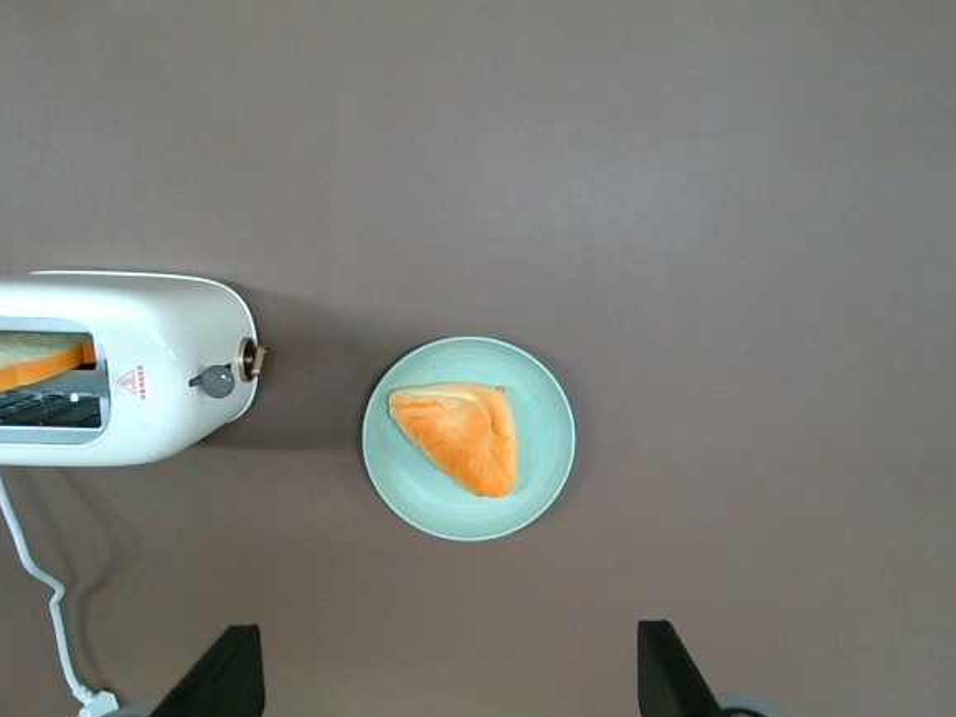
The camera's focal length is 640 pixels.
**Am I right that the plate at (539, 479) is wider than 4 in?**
Yes.

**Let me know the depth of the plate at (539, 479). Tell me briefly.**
Depth: 24.1 in.

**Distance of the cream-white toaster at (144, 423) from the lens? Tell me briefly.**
Roughly 17.4 in.

